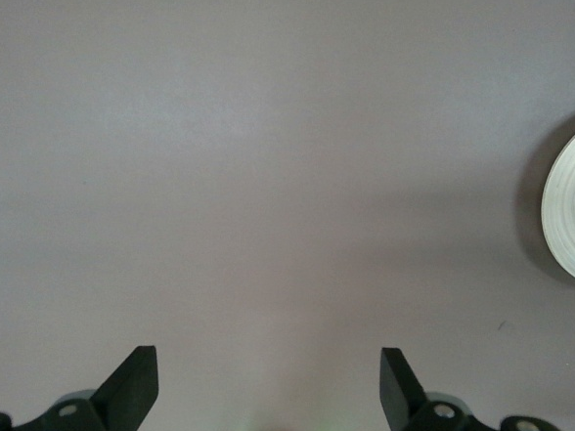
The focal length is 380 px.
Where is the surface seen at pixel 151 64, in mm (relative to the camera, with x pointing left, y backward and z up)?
(213, -598, 236)

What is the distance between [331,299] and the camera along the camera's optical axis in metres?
0.646

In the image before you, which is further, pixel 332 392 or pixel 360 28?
pixel 332 392

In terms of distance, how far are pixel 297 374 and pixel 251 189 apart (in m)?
0.345

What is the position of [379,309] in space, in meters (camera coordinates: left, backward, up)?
(-0.159, -0.644, -0.162)

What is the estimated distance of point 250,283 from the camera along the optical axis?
650mm

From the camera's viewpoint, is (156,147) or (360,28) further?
(156,147)

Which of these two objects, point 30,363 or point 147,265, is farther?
point 30,363

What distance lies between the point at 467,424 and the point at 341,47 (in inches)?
22.37

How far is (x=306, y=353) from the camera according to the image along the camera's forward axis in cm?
66.7

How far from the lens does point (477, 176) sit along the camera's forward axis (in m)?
0.596

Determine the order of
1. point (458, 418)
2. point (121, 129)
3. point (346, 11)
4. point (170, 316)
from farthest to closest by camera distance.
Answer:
1. point (170, 316)
2. point (121, 129)
3. point (346, 11)
4. point (458, 418)

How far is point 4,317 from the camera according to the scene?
694 mm

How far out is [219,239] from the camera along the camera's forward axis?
0.640m

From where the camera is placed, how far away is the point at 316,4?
1.858ft

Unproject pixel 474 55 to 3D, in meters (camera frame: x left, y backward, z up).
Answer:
(-0.280, -0.566, 0.240)

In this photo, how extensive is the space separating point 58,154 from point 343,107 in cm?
47.4

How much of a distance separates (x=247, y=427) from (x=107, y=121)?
600 mm

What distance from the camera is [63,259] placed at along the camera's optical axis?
66.6 centimetres

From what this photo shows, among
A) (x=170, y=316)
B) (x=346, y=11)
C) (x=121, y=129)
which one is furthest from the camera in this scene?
(x=170, y=316)

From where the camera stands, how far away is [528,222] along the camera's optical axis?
1.981 feet

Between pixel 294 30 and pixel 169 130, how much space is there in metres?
0.248

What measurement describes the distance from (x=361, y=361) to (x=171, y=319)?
0.346 meters
